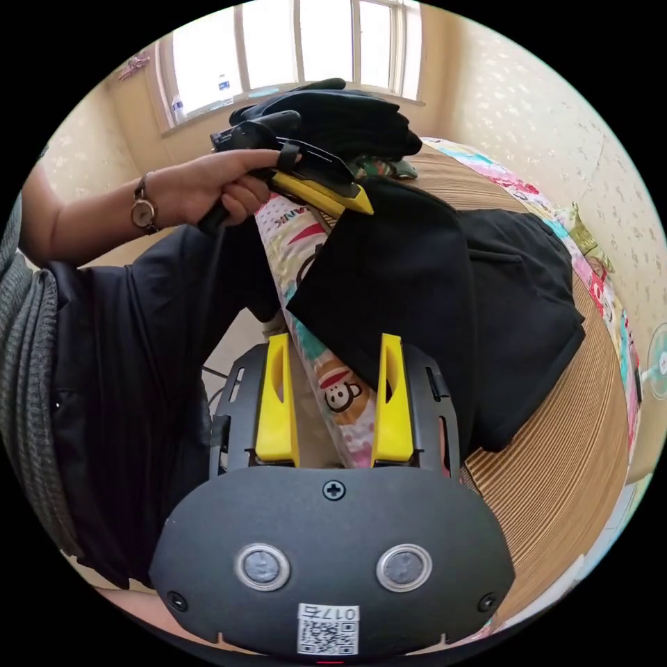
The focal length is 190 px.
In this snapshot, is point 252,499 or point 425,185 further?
point 425,185

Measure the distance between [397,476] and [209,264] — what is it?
491 mm

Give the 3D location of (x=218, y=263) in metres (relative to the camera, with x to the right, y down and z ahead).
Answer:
(-0.266, -0.179, 0.383)

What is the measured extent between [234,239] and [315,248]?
0.797 ft

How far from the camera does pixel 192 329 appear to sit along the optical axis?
1.165 ft

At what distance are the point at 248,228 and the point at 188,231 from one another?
0.501 feet

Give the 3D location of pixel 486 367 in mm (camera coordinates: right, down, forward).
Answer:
(228, 38, 237)

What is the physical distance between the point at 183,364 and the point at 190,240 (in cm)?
28.1

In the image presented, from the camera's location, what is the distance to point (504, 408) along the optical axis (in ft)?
0.669

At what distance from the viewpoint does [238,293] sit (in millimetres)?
442

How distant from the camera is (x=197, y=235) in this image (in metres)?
0.352

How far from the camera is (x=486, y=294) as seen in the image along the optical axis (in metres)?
0.284

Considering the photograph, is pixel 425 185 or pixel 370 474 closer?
pixel 370 474

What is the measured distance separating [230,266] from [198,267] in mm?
76

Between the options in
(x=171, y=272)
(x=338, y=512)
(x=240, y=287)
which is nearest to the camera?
(x=338, y=512)

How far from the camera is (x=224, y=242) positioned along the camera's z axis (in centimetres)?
38.8

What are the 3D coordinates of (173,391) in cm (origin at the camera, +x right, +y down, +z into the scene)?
(-33.4, 10.3, 31.5)

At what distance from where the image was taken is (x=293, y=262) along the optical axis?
0.340m

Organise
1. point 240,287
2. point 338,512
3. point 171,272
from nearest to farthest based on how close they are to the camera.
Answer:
point 338,512
point 171,272
point 240,287

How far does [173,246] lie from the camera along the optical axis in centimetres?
32.2

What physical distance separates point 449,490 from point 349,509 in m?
0.030

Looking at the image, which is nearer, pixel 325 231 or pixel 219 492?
pixel 219 492

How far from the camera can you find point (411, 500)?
0.041 metres
